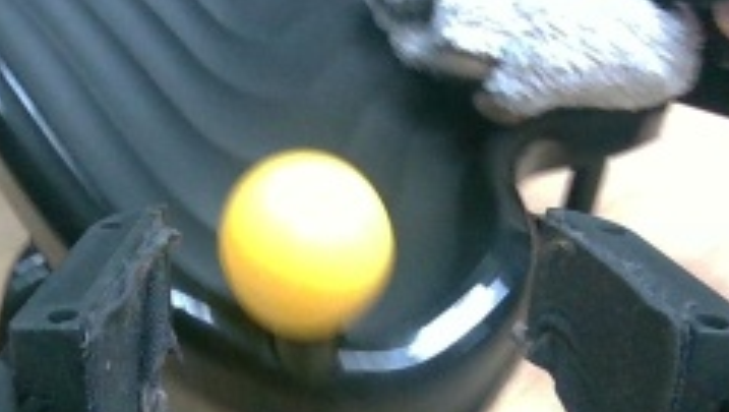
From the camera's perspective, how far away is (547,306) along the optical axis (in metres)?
0.10

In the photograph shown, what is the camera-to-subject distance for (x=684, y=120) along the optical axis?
0.56 meters

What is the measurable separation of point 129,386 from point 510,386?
22.7 centimetres

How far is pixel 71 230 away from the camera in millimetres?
142

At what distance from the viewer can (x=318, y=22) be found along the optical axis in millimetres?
256

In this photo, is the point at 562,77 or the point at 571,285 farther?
the point at 562,77

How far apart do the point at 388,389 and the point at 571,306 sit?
0.165 ft

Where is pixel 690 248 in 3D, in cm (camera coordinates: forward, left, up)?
(39.0, -18.1, -2.4)

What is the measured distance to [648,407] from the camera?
0.257 feet

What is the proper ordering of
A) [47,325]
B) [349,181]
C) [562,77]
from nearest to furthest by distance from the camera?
[47,325]
[349,181]
[562,77]

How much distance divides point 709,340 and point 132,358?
2.61 inches

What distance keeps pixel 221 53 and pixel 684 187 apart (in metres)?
0.35

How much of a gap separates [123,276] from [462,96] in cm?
19.1

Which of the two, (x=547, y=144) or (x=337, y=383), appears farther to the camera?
(x=547, y=144)

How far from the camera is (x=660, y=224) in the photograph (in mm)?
412

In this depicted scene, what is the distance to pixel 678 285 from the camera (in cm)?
8.2

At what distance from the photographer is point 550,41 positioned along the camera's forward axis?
22.4cm

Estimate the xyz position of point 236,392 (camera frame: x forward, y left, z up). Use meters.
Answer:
(0.128, 0.025, -0.037)

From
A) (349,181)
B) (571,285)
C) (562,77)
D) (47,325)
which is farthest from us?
(562,77)

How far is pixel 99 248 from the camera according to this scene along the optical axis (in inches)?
3.40

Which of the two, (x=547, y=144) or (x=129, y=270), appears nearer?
(x=129, y=270)

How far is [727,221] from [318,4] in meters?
0.30

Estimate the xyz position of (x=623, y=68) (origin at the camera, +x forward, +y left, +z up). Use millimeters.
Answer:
(222, -82, 43)
